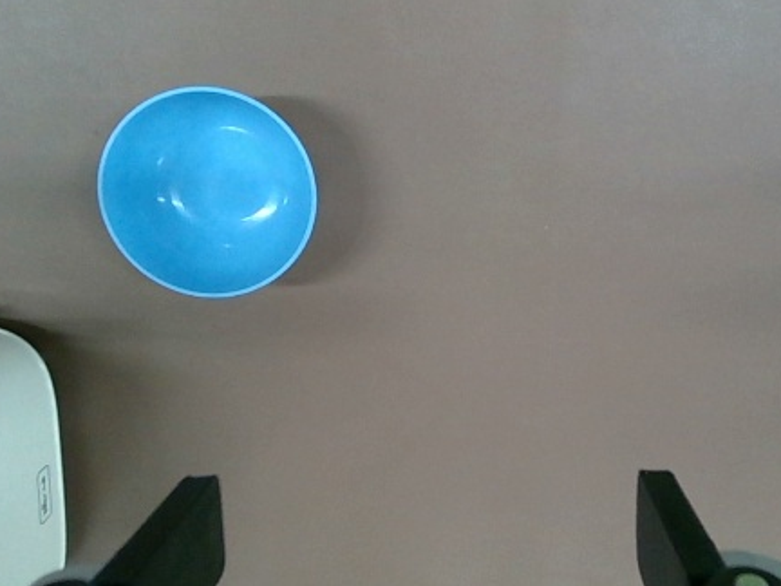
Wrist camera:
**Could you tell me whether the smooth blue bowl near (208, 194) would fit into a gap 0.06 m wide? Write 1 for yes and 0 for no.**
0

**Estimate depth: the smooth blue bowl near (208, 194). [metres] Tell me briefly.**
Around 0.483 m.

